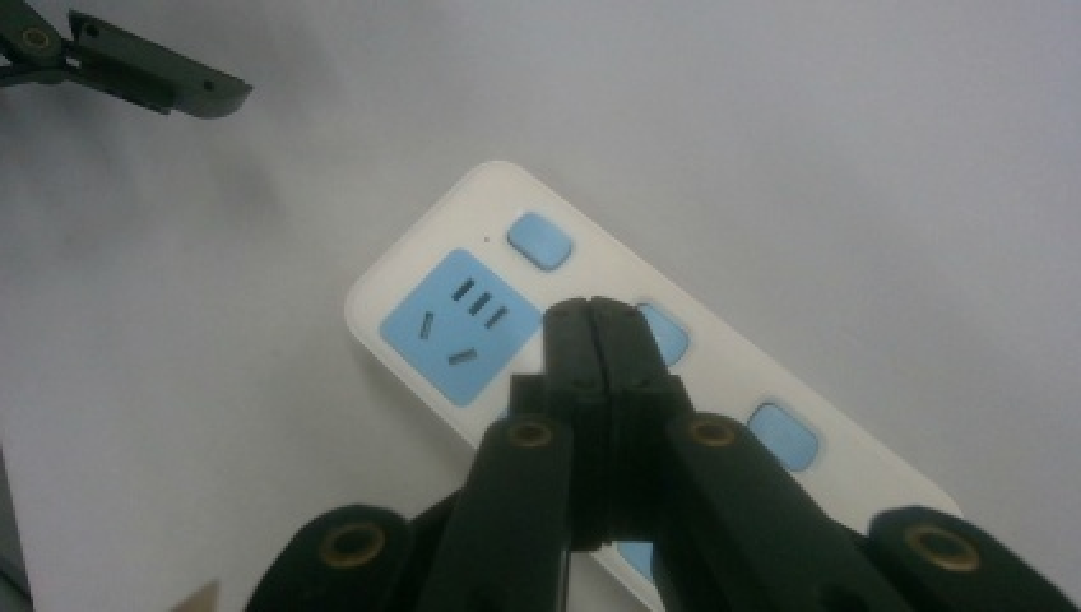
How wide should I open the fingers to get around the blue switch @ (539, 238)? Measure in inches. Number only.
0.5

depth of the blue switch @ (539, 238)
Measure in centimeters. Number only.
15.8

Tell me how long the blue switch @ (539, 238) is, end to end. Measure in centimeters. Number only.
1.7

